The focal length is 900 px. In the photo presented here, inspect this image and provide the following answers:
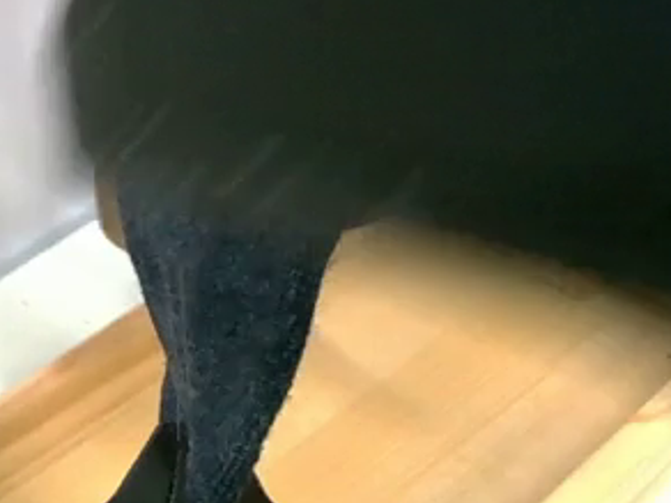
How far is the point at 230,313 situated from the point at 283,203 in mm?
34

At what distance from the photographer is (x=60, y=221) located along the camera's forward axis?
2.033 feet

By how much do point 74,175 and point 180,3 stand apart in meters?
0.596

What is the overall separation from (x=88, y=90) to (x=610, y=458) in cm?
35.1

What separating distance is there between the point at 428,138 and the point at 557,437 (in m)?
0.416

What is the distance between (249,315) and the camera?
3.54 inches

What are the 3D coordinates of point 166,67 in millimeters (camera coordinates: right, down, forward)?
(-12, -13, 62)

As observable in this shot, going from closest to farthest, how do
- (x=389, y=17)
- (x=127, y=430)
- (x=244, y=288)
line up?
(x=389, y=17) → (x=244, y=288) → (x=127, y=430)

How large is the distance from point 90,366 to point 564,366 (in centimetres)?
24.2

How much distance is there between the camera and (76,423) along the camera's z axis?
44.9 centimetres

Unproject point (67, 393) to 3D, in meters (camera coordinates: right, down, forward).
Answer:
(-0.135, 0.072, 0.438)

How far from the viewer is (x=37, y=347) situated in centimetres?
52.2

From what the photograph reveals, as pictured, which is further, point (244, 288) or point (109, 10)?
point (244, 288)

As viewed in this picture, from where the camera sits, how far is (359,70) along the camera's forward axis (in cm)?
5.3

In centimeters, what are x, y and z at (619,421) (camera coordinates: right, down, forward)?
(13.4, 8.2, 45.0)

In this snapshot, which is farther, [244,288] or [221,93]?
[244,288]

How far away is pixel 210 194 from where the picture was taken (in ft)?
0.207

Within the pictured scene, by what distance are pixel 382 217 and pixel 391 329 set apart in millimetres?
456

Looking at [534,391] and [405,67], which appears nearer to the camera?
[405,67]

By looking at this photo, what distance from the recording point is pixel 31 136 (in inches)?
23.14

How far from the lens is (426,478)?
16.90 inches

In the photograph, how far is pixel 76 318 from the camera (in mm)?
541

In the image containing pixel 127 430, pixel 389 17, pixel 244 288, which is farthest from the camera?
pixel 127 430
